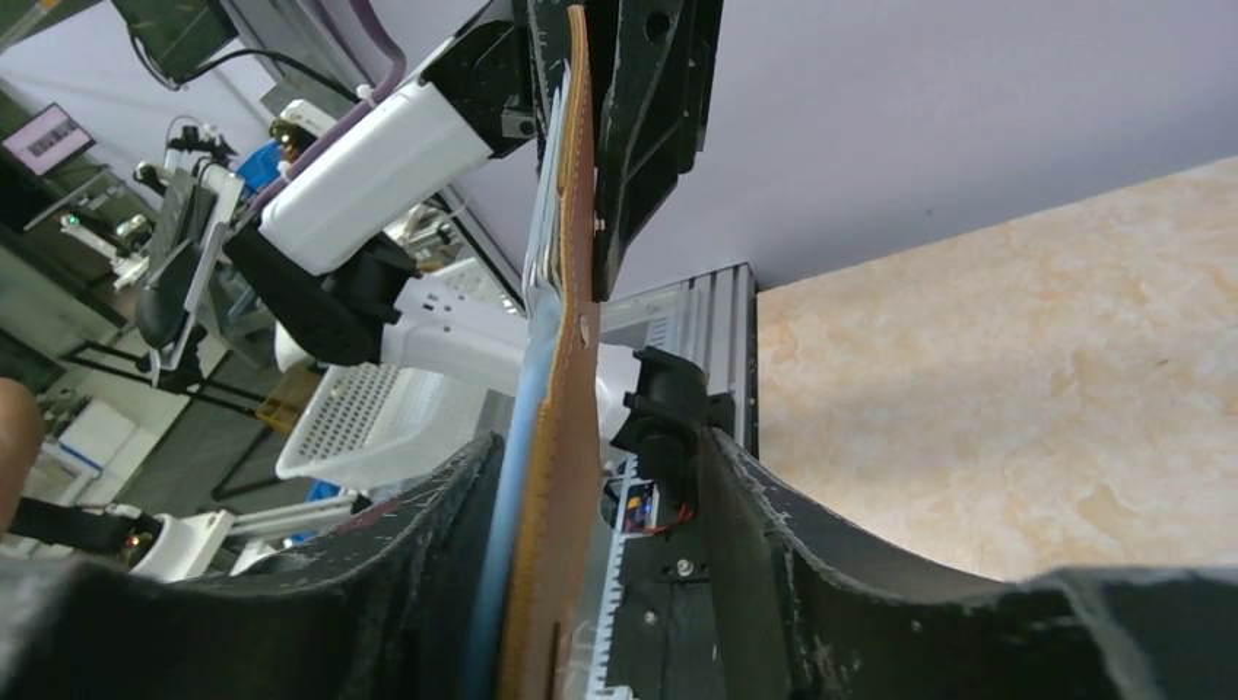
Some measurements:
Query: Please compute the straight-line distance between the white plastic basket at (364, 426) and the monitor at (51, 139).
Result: ~3216 mm
